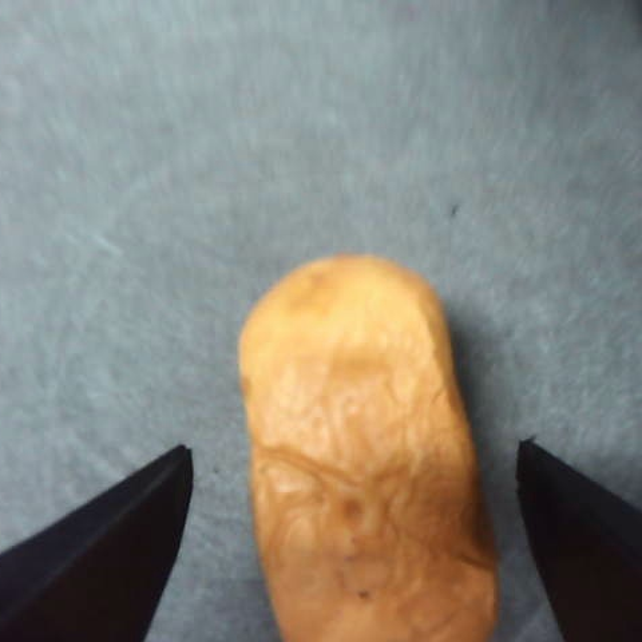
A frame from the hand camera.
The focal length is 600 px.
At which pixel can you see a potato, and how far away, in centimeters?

(365, 455), 10.6 cm

